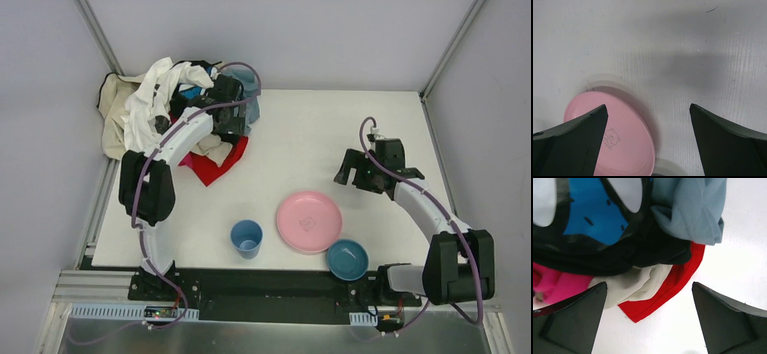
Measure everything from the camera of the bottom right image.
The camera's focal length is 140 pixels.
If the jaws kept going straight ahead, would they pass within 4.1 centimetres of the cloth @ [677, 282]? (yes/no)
No
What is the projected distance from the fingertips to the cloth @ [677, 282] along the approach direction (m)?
~0.057 metres
